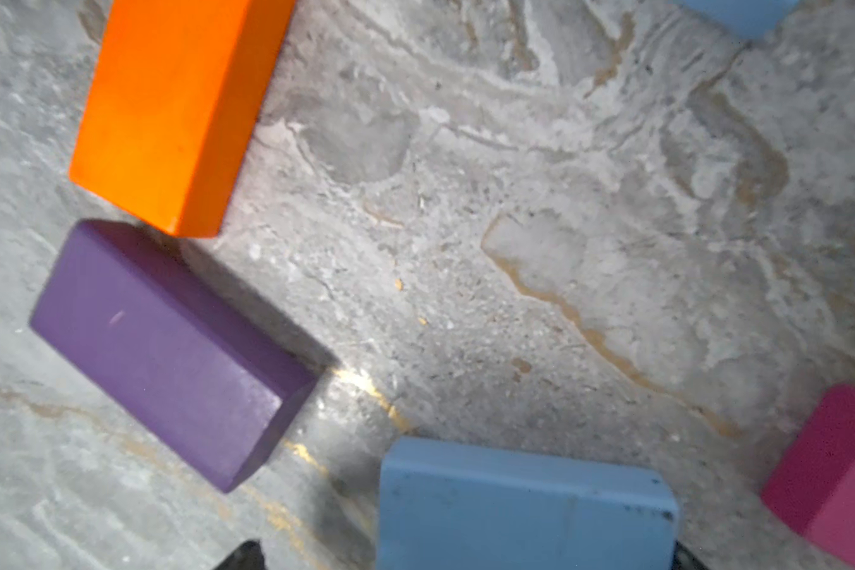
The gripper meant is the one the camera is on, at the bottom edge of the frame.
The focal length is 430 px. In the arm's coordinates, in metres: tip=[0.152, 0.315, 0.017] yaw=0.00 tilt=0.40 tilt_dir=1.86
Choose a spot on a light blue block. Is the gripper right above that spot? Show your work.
Light blue block: at (530, 538)
Spot straight below the gripper: (464, 567)
Offset right in the picture ≈ 0.014 m
Offset up in the picture ≈ 0.011 m
Picture right, in the arm's axes = (cos(yaw), sin(yaw)) = (cos(0.00), sin(0.00)) = (1.000, 0.000)
Picture up, in the arm's axes = (-sin(yaw), cos(yaw)) = (0.000, 1.000)
Move = offset right * picture right + offset up * picture up = 0.014 * (1.000, 0.000) + 0.011 * (0.000, 1.000) = (0.014, 0.011) m
New position = tip + move = (0.152, 0.315) + (0.014, 0.011) = (0.166, 0.326) m
Distance to move = sqrt(0.014^2 + 0.011^2) = 0.018 m
Lined up (within 0.02 m)? 0.018 < 0.02, so yes
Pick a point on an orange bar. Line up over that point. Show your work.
Orange bar: at (182, 84)
Spot straight below the gripper: (464, 567)
Offset right in the picture ≈ -0.059 m
Offset up in the picture ≈ 0.096 m
Picture right, in the arm's axes = (cos(yaw), sin(yaw)) = (cos(0.00), sin(0.00)) = (1.000, 0.000)
Picture up, in the arm's axes = (-sin(yaw), cos(yaw)) = (0.000, 1.000)
Move = offset right * picture right + offset up * picture up = -0.059 * (1.000, 0.000) + 0.096 * (0.000, 1.000) = (-0.059, 0.096) m
New position = tip + move = (0.152, 0.315) + (-0.059, 0.096) = (0.093, 0.411) m
Distance to move = sqrt((-0.059)^2 + 0.096^2) = 0.113 m
Lined up before the move (within 0.02 m)? 0.113 >= 0.02, so no
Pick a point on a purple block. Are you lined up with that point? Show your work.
Purple block: at (170, 353)
Spot straight below the gripper: (464, 567)
Offset right in the picture ≈ -0.066 m
Offset up in the picture ≈ 0.044 m
Picture right, in the arm's axes = (cos(yaw), sin(yaw)) = (cos(0.00), sin(0.00)) = (1.000, 0.000)
Picture up, in the arm's axes = (-sin(yaw), cos(yaw)) = (0.000, 1.000)
Move = offset right * picture right + offset up * picture up = -0.066 * (1.000, 0.000) + 0.044 * (0.000, 1.000) = (-0.066, 0.044) m
New position = tip + move = (0.152, 0.315) + (-0.066, 0.044) = (0.086, 0.359) m
Distance to move = sqrt((-0.066)^2 + 0.044^2) = 0.079 m
Lined up (within 0.02 m)? 0.079 >= 0.02, so no
